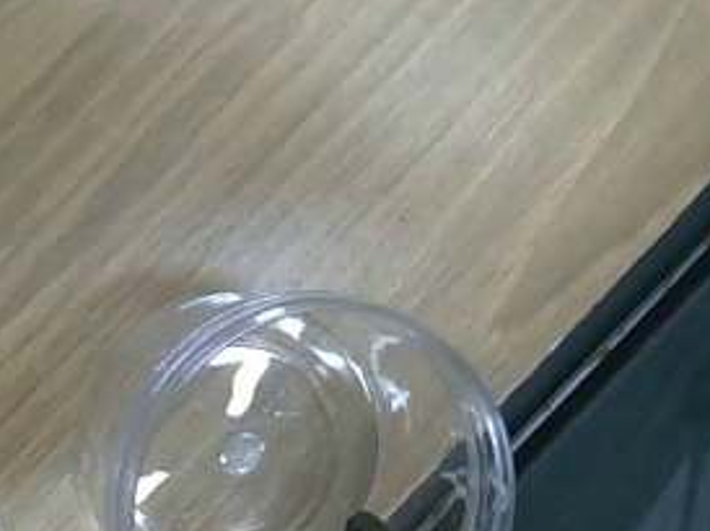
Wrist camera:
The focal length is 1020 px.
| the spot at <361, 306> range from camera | 10.2 inches |
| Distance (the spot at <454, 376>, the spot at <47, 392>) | 4.1 inches |
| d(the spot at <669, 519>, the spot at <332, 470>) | 4.2 inches |
